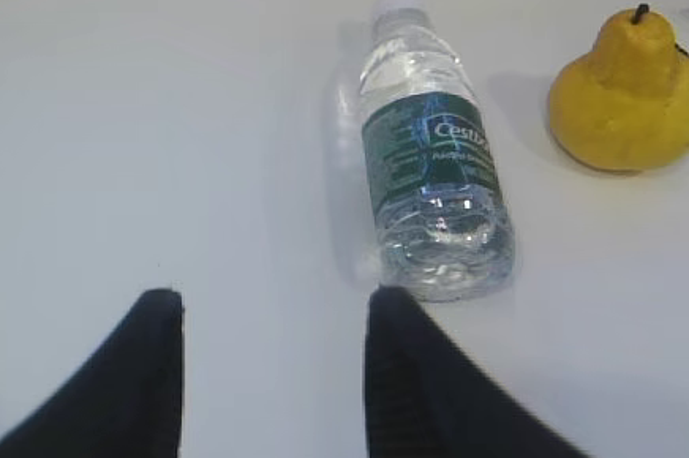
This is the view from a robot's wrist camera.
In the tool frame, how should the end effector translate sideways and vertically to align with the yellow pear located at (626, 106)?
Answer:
Right 17.3 cm, down 4.7 cm
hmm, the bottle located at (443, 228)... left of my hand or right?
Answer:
Right
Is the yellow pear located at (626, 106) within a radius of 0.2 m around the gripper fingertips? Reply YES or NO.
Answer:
NO
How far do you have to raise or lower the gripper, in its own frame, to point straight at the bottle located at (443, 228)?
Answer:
Down 8.0 cm
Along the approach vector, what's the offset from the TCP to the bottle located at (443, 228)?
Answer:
Roughly 19.4 cm
